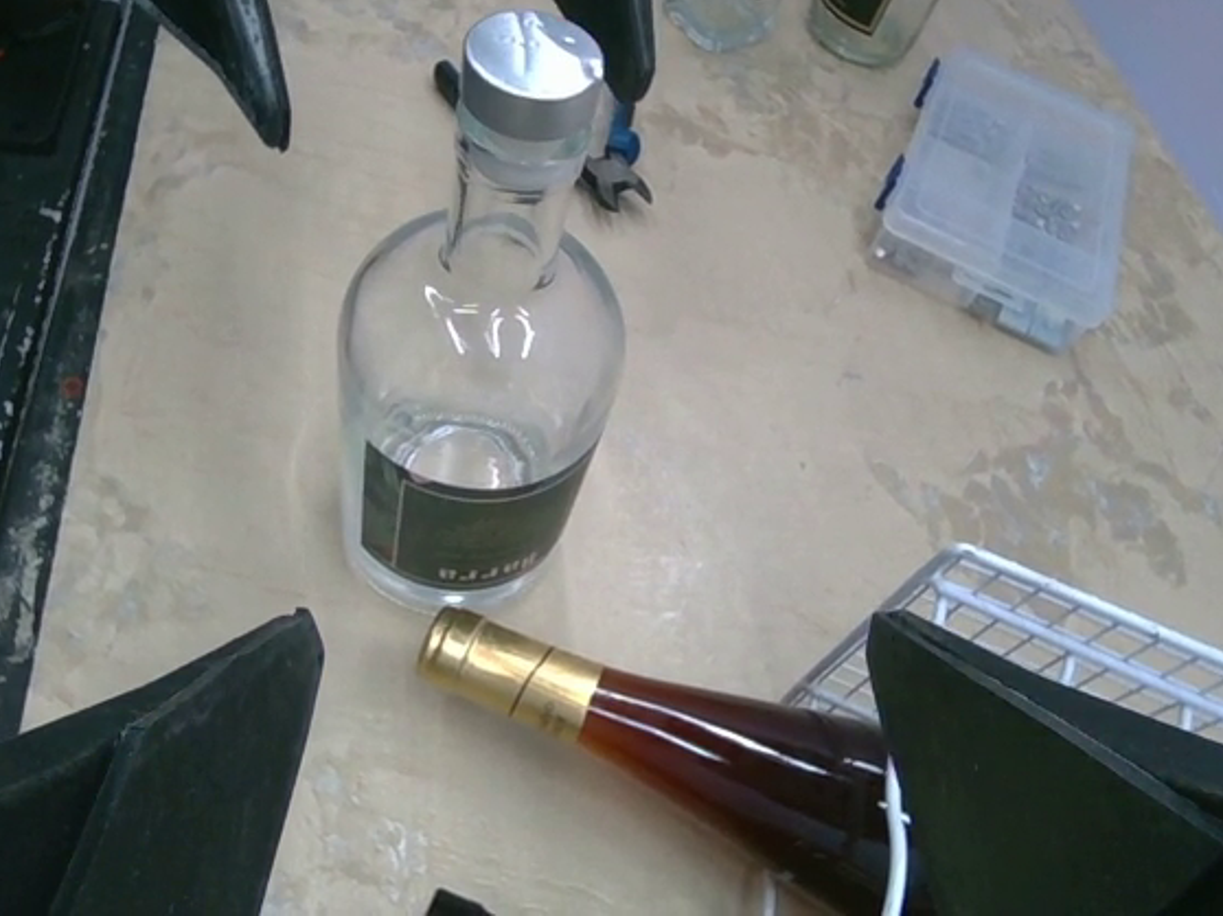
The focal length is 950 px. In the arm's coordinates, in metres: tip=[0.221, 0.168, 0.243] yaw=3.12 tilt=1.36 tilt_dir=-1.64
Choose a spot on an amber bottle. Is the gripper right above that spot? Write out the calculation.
Amber bottle: pixel (768, 768)
Spot straight below the gripper: (446, 883)
Error right in the picture: about 0.098 m
Error up in the picture: about 0.028 m
Picture right, in the arm's axes = (cos(yaw), sin(yaw)) = (cos(3.12), sin(3.12)) = (-1.000, 0.022)
Picture up, in the arm's axes = (-sin(yaw), cos(yaw)) = (-0.022, -1.000)
Move = error right * picture right + error up * picture up = 0.098 * (-1.000, 0.022) + 0.028 * (-0.022, -1.000) = (-0.099, -0.026) m
New position = tip + move = (0.221, 0.168) + (-0.099, -0.026) = (0.122, 0.142) m
Distance to move = sqrt((-0.099)^2 + (-0.026)^2) = 0.102 m
Lined up (within 0.02 m)? 0.102 >= 0.02, so no
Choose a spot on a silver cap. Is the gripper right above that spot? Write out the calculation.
Silver cap: pixel (531, 51)
Spot straight below the gripper: (446, 883)
Error right in the picture: about -0.016 m (measured parallel to the ground, though from here the point appears right of the landing spot)
Error up in the picture: about 0.138 m
Picture right, in the arm's axes = (cos(yaw), sin(yaw)) = (cos(3.12), sin(3.12)) = (-1.000, 0.022)
Picture up, in the arm's axes = (-sin(yaw), cos(yaw)) = (-0.022, -1.000)
Move = error right * picture right + error up * picture up = -0.016 * (-1.000, 0.022) + 0.138 * (-0.022, -1.000) = (0.013, -0.138) m
New position = tip + move = (0.221, 0.168) + (0.013, -0.138) = (0.234, 0.030) m
Distance to move = sqrt(0.013^2 + (-0.138)^2) = 0.139 m
Lined up (within 0.02 m)? 0.139 >= 0.02, so no
